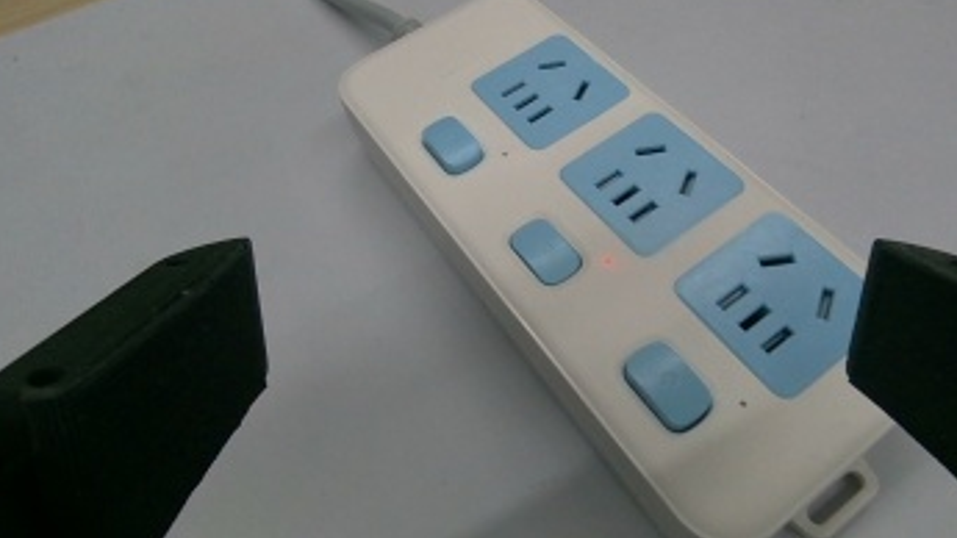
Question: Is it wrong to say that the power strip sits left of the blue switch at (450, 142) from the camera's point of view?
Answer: yes

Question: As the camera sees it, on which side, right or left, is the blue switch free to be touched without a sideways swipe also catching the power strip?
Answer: left

